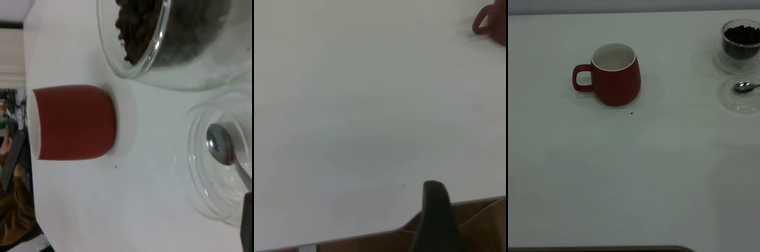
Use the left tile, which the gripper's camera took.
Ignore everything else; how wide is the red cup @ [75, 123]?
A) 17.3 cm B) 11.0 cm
B)
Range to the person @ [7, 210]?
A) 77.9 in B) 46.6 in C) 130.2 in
A)
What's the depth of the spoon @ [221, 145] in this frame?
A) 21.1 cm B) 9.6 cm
A)
